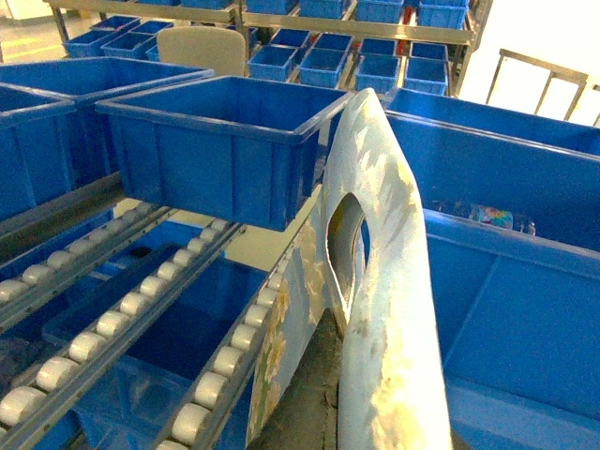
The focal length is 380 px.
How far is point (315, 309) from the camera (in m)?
0.11
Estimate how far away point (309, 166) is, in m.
0.65
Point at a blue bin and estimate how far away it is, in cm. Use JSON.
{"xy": [223, 147], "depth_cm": 56.5}
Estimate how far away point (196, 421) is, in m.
0.33
